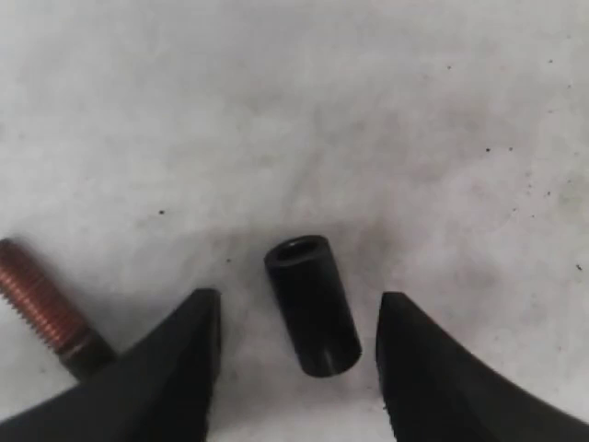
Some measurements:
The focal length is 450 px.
Find the true width of the loose sleeve. I need it in centimeters. Format: JSON -> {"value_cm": 1.7}
Compute the real length of the loose sleeve. I need it in centimeters. Format: JSON -> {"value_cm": 3.6}
At what distance from the camera does the loose bolt appear in centimeters? Format: JSON -> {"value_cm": 10.4}
I want to know how far the loose sleeve is from the camera. I need it in centimeters. Format: JSON -> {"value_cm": 11.1}
Give me the direct distance from the white tabletop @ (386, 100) to the loose bolt @ (41, 299). I need it in centimeters. Format: JSON -> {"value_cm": 10.0}
